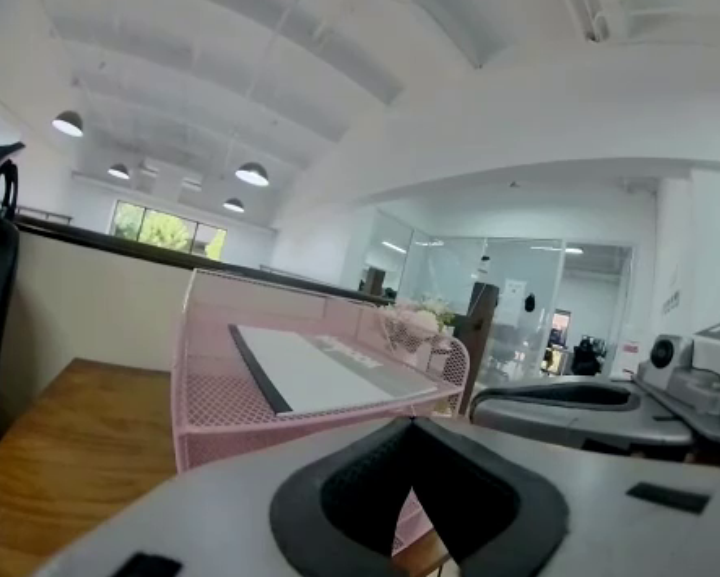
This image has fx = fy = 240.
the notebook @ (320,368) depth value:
0.7 feet
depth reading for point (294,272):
15.4 feet
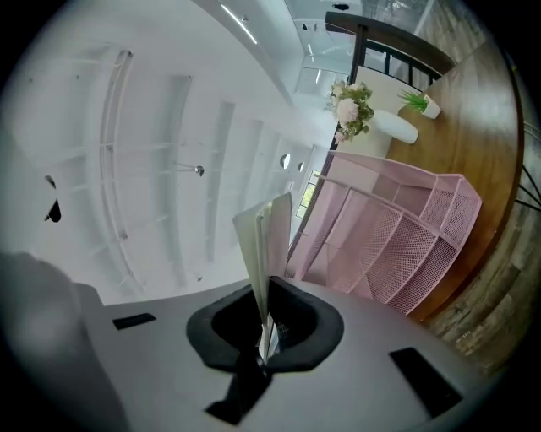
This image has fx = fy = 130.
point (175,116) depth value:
5.3 feet
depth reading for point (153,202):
6.6 feet
